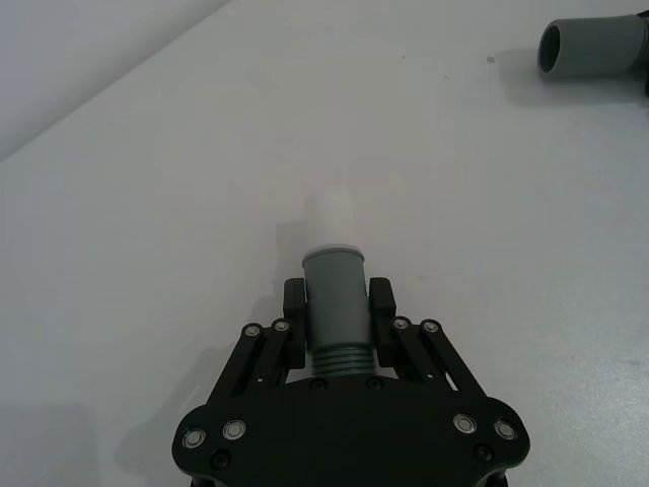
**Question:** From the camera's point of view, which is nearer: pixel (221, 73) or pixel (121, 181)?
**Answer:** pixel (121, 181)

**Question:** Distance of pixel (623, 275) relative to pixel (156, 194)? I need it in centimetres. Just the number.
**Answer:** 25.0

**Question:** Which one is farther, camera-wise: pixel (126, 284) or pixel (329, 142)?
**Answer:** pixel (329, 142)

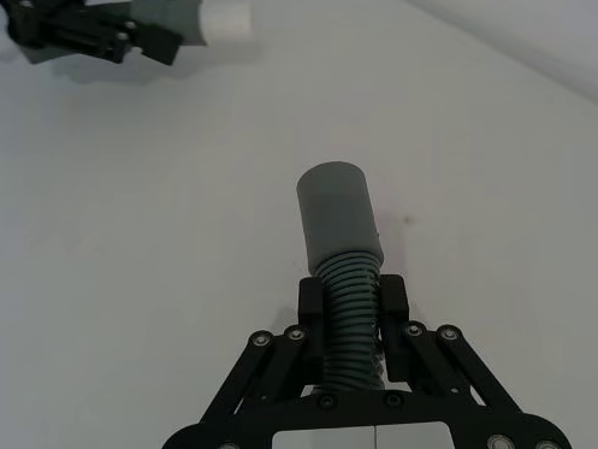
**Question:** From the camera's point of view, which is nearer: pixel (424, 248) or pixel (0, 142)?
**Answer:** pixel (424, 248)

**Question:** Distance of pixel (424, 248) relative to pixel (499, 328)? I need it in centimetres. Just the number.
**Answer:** 5.6

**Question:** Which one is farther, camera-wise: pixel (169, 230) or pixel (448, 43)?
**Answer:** pixel (448, 43)

